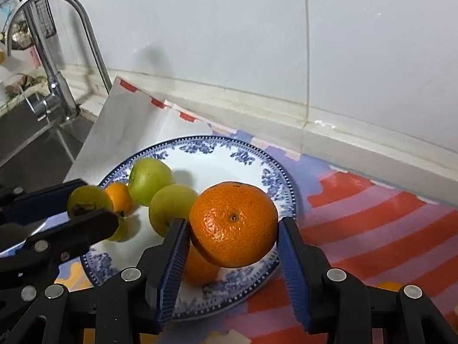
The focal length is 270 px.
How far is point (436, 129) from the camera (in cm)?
19.1
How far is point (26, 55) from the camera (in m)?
0.780
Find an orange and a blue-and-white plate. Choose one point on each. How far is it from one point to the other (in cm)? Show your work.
Orange: at (232, 220), depth ≈ 11.1 cm
Blue-and-white plate: at (201, 161), depth ≈ 31.1 cm
Offset in the image plane ≈ 4.1 cm
Depth offset = 31.1 - 11.1 = 20.0 cm
Distance = √(offset in the image plane² + depth offset²) = √(4.1² + 20.0²) = 20.4 cm
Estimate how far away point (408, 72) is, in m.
0.183
